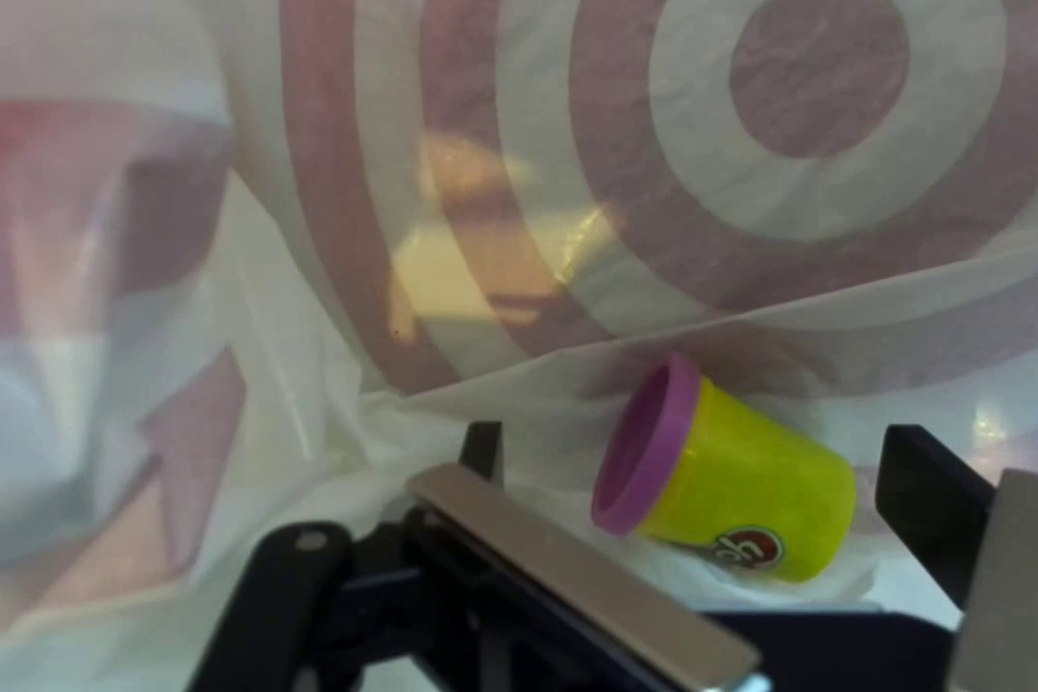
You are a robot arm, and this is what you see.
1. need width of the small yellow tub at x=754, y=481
4.2 centimeters
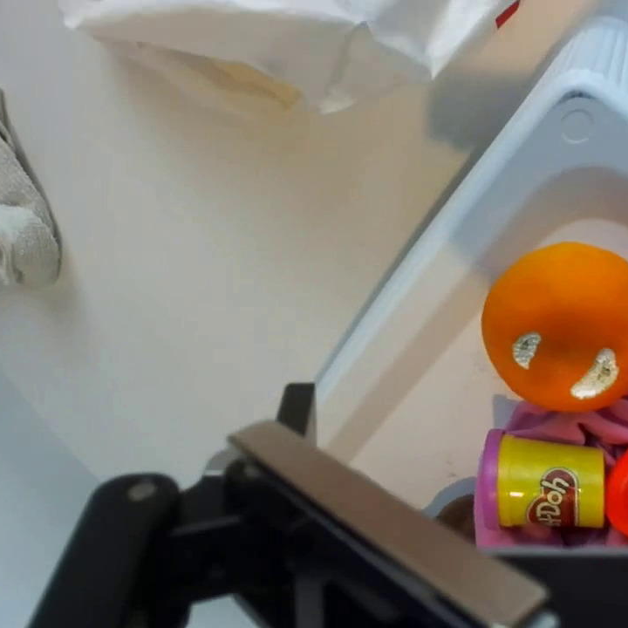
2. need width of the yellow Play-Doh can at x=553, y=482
5.0 centimeters
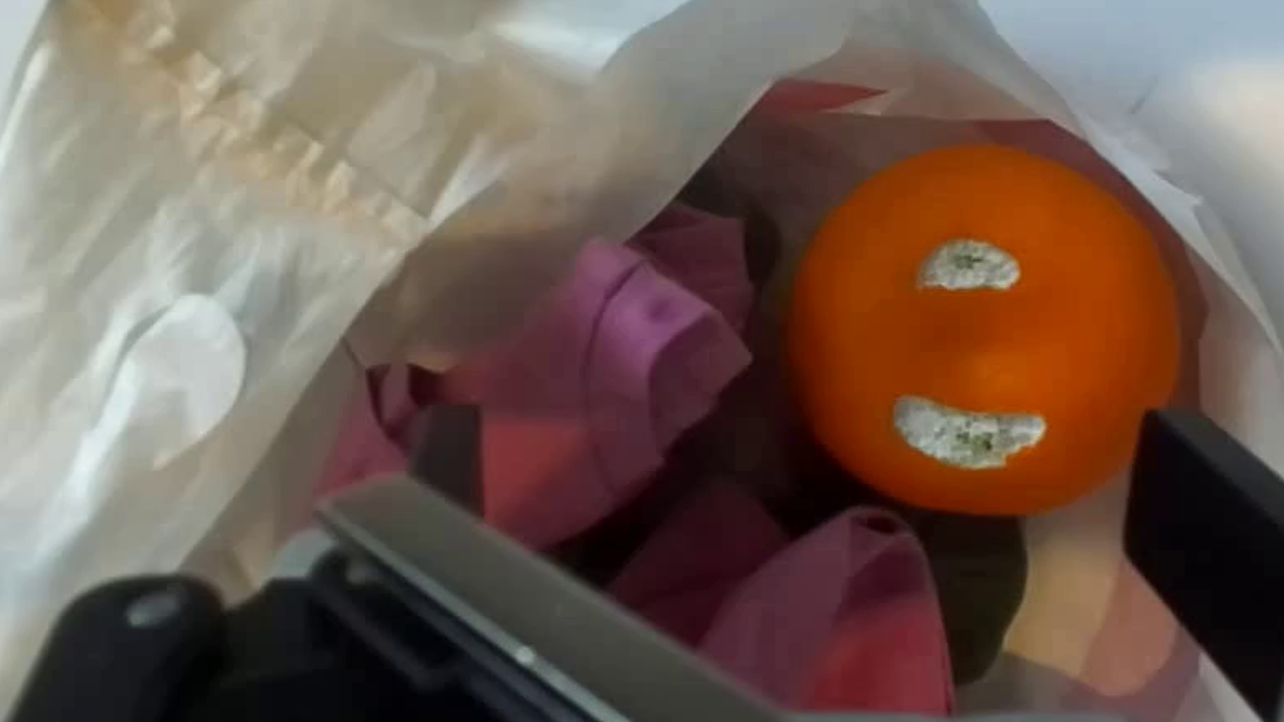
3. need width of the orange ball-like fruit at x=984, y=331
7.3 centimeters
